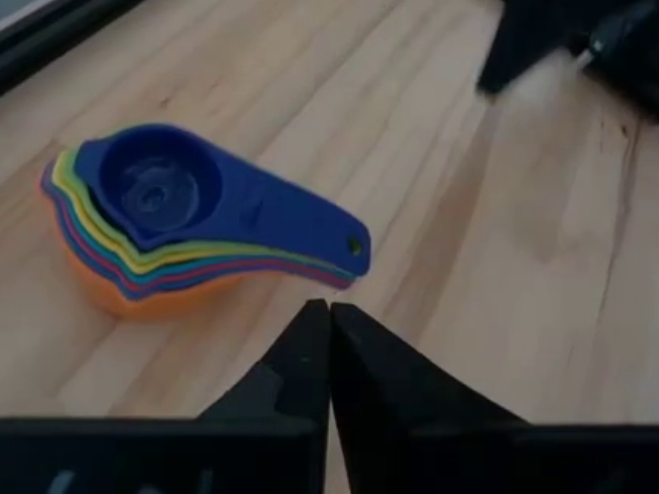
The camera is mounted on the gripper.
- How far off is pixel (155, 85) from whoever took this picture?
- 30.5cm
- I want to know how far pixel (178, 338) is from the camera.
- 24.6cm
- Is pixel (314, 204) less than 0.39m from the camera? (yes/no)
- yes
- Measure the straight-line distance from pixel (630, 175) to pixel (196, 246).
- 42.3cm
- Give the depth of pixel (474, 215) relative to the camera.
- 36.5cm
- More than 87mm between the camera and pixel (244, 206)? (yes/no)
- yes
